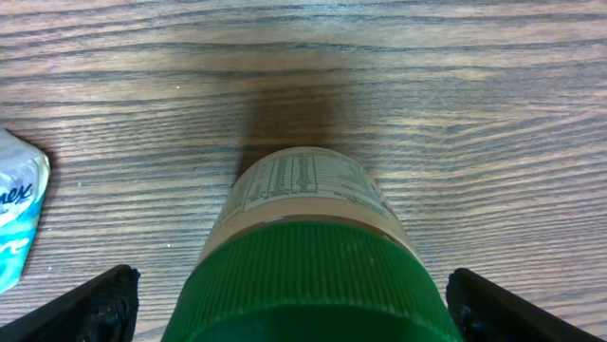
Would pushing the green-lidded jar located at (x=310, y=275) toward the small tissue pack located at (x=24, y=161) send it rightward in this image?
No.
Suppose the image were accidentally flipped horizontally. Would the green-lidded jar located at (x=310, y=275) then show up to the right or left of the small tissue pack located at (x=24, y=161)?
Left.
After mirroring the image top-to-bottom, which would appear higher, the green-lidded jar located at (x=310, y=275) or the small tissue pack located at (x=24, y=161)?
The green-lidded jar.
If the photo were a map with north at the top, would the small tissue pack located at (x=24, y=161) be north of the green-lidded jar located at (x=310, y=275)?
Yes.
